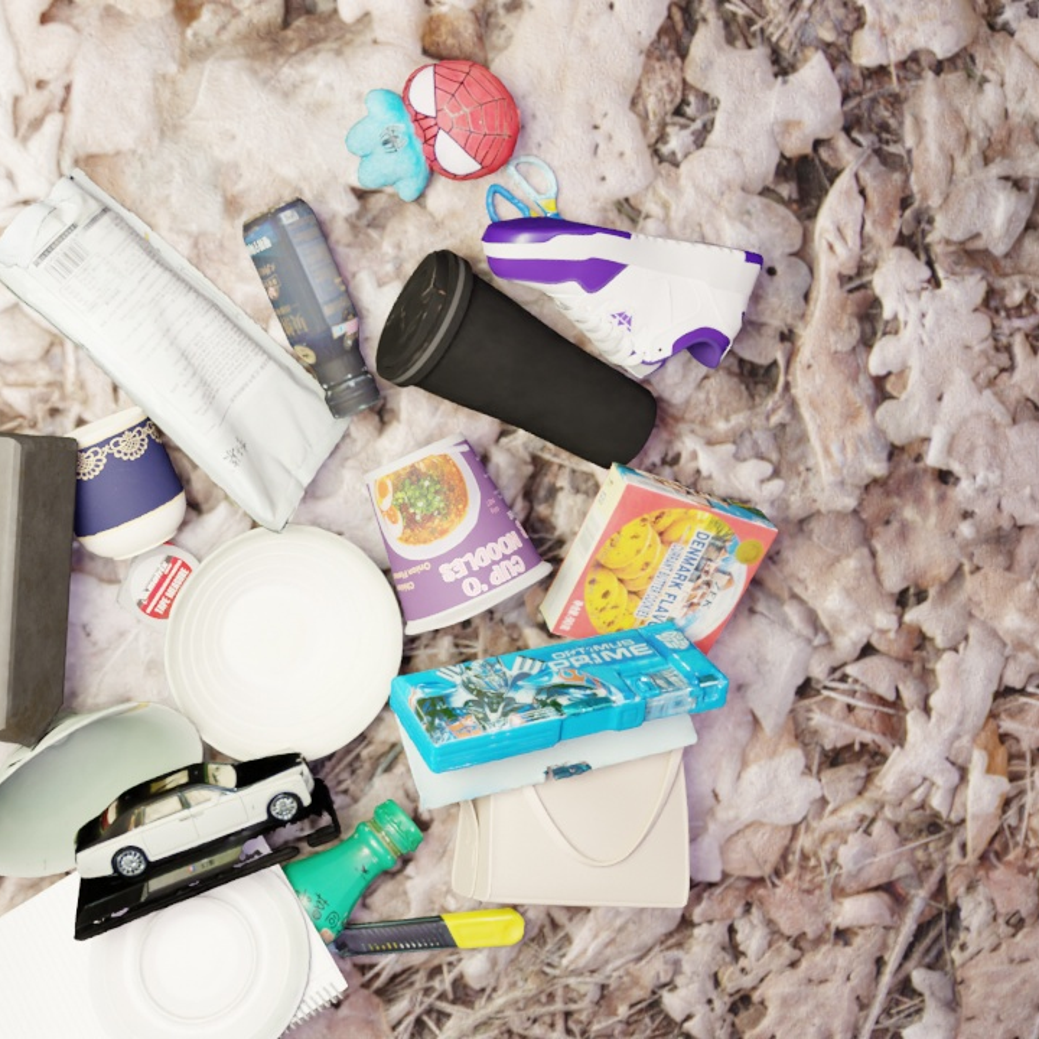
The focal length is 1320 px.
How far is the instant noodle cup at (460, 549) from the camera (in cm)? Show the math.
Edge pixels: (411, 452), (486, 610)
Real size parallel to the image plane: about 13.1 cm
Size in the image = sqrt((486 - 411)^2 + (610 - 452)^2) = 175 px
Distance from the camera = focal length * real size / size in the image = 1320 * 13.1 / 175 = 98.8 cm
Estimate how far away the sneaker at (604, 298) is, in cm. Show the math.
Edge pixels: (481, 238), (755, 284)
Real size parallel to the image plane: about 21.7 cm
Size in the image = sqrt((755 - 481)^2 + (284 - 238)^2) = 278 px
Distance from the camera = focal length * real size / size in the image = 1320 * 21.7 / 278 = 103.0 cm
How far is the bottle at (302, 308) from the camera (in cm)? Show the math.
Edge pixels: (271, 209), (359, 414)
Real size parallel to the image plane: about 16.3 cm
Size in the image = sqrt((359 - 271)^2 + (414 - 209)^2) = 223 px
Distance from the camera = focal length * real size / size in the image = 1320 * 16.3 / 223 = 96.5 cm
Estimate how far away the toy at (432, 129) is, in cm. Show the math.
Edge pixels: (350, 153), (513, 98)
Real size parallel to the image plane: about 12.9 cm
Size in the image = sqrt((513 - 350)^2 + (153 - 98)^2) = 172 px
Distance from the camera = focal length * real size / size in the image = 1320 * 12.9 / 172 = 99.0 cm
